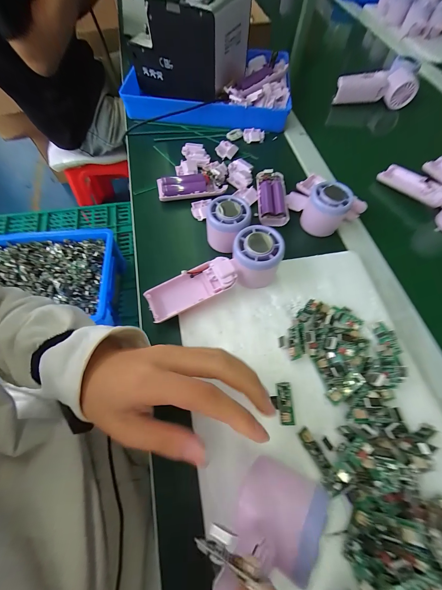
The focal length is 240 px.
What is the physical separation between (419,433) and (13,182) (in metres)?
2.073

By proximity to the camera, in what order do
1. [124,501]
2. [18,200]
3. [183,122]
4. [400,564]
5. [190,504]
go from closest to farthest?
[400,564]
[190,504]
[124,501]
[183,122]
[18,200]

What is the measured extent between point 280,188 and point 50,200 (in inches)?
62.75

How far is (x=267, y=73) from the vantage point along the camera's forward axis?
0.451m

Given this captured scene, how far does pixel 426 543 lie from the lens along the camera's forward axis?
7.11 inches

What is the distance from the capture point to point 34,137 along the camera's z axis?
3.395 feet

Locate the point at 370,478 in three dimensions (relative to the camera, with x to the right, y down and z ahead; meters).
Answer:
(0.128, 0.156, 0.208)

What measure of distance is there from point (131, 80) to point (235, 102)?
22.3cm

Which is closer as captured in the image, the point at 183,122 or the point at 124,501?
the point at 124,501

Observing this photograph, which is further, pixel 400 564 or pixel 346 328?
pixel 346 328

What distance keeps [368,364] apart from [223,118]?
18.35 inches

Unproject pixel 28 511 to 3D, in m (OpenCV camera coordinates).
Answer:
(-0.203, 0.228, 0.257)

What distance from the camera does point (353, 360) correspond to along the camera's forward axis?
0.258 m

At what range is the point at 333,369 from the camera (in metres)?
0.251

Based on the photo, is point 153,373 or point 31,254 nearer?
point 153,373

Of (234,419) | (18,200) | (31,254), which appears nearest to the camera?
(234,419)

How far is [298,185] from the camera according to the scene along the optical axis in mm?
389

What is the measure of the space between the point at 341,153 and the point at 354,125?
0.199 feet

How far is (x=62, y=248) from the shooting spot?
600 mm

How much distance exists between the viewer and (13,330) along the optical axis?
24.5 cm

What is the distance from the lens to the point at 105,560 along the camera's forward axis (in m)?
0.290

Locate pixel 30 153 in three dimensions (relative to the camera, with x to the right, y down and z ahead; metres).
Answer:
(-1.096, -0.816, 1.405)

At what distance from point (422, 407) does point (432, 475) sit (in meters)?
0.058
